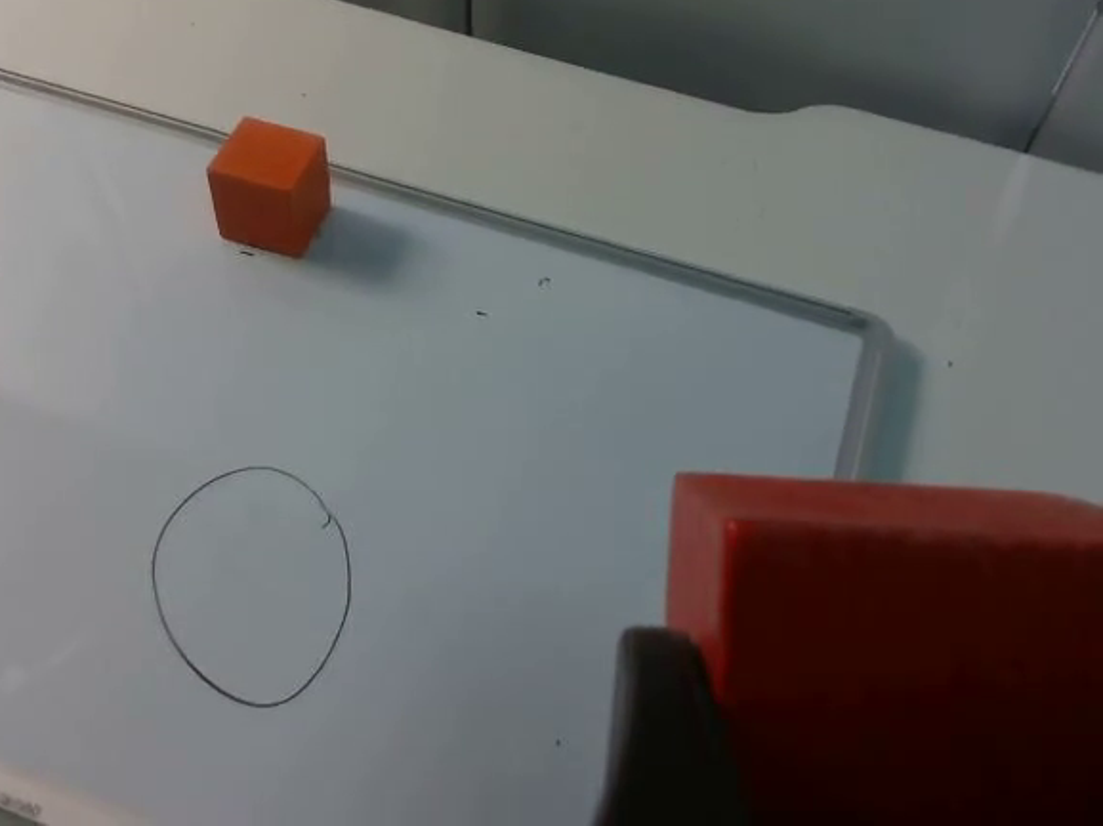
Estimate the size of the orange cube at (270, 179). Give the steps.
Real span ≈ 6.8 cm
Endpoints: (253, 247), (284, 127)
Span in the image = √((284 − 253)² + (247 − 127)²) = 124 px
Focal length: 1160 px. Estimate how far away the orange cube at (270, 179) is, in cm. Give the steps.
Depth = focal length × real span ÷ span in the image = 1160 × 6.8 ÷ 124 = 63.6 cm
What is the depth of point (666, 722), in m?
0.096
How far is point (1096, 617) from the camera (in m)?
0.106
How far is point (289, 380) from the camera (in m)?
0.604
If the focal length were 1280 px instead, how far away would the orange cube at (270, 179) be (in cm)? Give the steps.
Depth = focal length × real span ÷ span in the image = 1280 × 6.8 ÷ 124 = 70.2 cm
